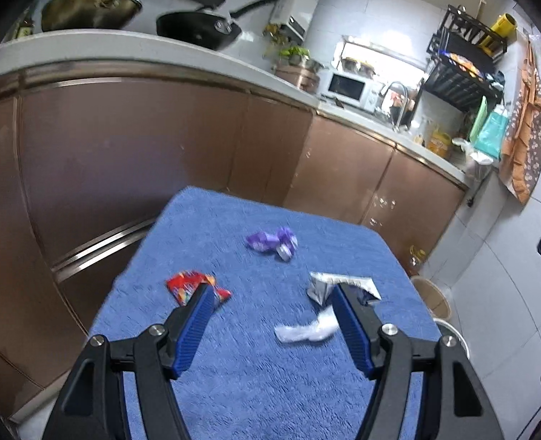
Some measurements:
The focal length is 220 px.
(1) Where in the image do you see a white crumpled wrapper, and how far from the camera (in centimetres)?
Solution: (x=307, y=331), 26.2cm
(2) Can the camera see the purple wrappers right now?
Solution: Yes
